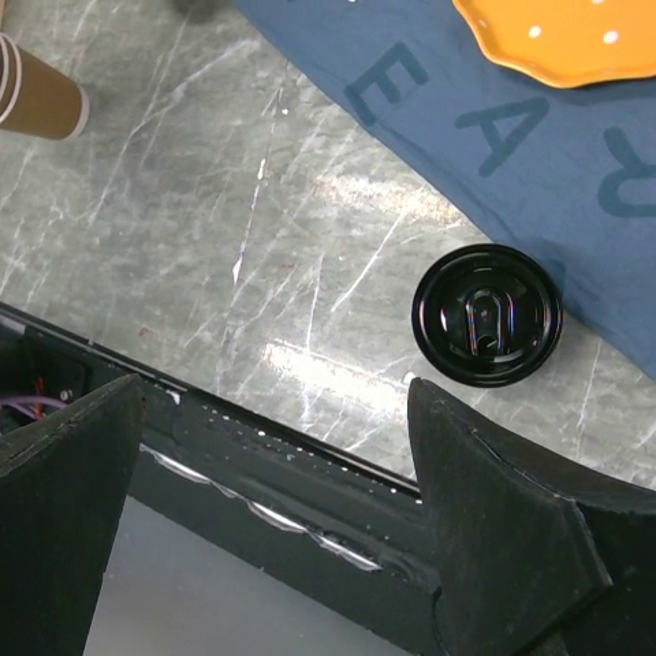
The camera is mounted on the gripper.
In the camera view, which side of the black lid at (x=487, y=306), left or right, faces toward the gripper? Left
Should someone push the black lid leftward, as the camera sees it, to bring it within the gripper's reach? Yes
